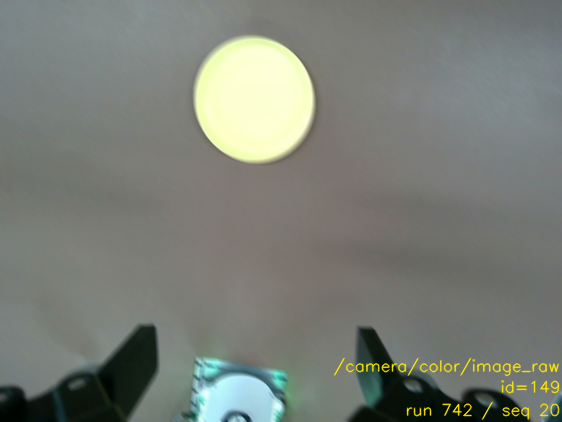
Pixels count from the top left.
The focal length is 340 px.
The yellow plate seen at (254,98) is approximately 0.187 metres in width.
